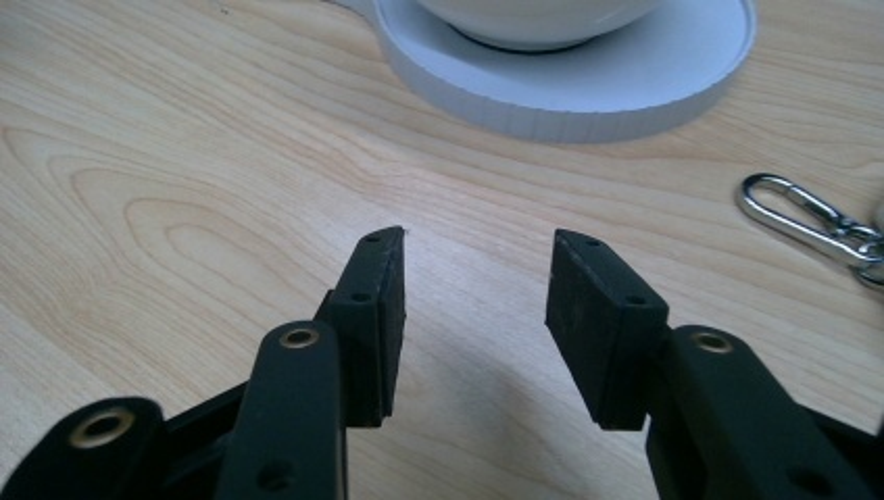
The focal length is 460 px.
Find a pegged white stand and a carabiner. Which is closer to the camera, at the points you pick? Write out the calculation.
Pegged white stand: pixel (622, 88), depth ≈ 17.0 cm
Carabiner: pixel (851, 242), depth ≈ 14.5 cm
Compare the depths: 14.5 < 17.0
Closer to the camera: carabiner
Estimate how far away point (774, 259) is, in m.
0.146
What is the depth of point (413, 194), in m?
0.162
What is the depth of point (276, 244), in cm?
15.1
